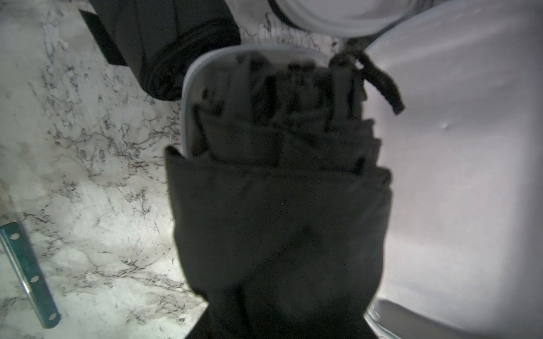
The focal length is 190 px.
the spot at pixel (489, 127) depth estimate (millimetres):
100
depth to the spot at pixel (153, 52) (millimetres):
91
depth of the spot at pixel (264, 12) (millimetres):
113
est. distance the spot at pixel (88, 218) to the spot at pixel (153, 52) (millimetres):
164
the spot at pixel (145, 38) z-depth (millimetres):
90
